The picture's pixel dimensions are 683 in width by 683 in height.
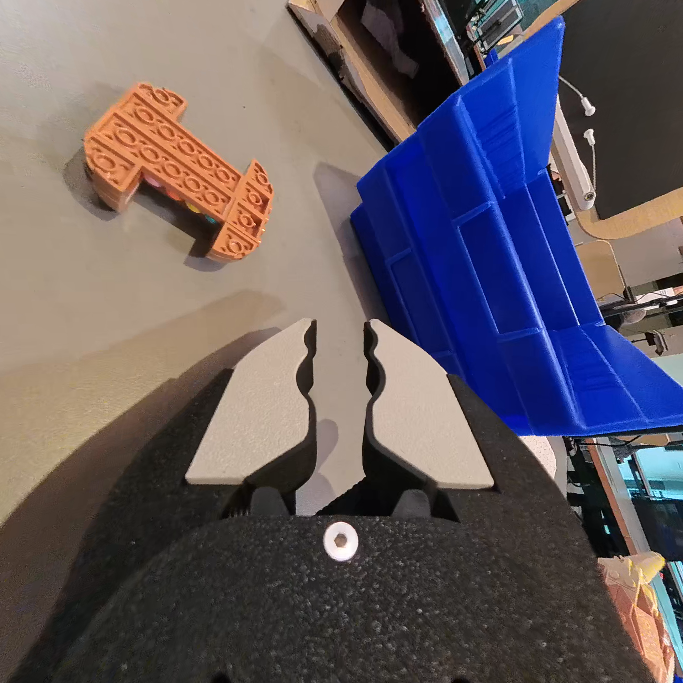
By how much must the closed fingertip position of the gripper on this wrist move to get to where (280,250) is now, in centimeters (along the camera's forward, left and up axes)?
(3.1, 3.7, 4.7)

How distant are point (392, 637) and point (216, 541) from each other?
0.031 m

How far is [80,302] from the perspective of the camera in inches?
3.96

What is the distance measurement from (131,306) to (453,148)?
0.184 meters

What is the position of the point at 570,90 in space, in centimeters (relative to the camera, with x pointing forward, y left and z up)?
(41.0, -32.8, 35.9)

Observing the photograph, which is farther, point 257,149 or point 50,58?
point 257,149

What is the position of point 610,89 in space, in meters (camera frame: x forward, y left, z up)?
(0.395, -0.371, 0.347)

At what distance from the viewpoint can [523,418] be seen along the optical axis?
0.182 m

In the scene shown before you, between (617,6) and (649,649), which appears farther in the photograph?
(617,6)

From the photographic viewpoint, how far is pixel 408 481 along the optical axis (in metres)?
0.067

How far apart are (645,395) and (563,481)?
458mm

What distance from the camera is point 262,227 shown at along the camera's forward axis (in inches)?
5.49

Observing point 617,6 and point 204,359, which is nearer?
point 204,359

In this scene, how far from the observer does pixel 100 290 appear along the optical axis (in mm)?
106

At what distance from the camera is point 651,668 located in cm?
16.8

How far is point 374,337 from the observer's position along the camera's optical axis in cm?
11.4

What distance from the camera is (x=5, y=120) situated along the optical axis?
100 mm

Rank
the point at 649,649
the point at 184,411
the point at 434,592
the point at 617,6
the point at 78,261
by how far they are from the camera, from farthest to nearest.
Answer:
the point at 617,6
the point at 649,649
the point at 78,261
the point at 184,411
the point at 434,592

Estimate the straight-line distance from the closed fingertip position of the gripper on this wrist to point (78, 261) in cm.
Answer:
10.5

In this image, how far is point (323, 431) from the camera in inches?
6.37

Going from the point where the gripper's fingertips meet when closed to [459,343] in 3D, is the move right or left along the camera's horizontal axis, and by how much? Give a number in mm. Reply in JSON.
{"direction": "right", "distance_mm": 81}

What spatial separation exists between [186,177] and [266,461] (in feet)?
0.390

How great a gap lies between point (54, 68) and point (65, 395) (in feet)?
0.430

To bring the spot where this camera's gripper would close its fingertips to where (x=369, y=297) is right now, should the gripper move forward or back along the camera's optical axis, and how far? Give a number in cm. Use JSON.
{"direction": "forward", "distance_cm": 8.6}

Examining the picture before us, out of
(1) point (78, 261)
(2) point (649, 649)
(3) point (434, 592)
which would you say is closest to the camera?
(3) point (434, 592)

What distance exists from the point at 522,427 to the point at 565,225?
12.62 inches

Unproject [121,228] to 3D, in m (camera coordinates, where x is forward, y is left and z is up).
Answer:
(0.116, 0.089, 0.046)
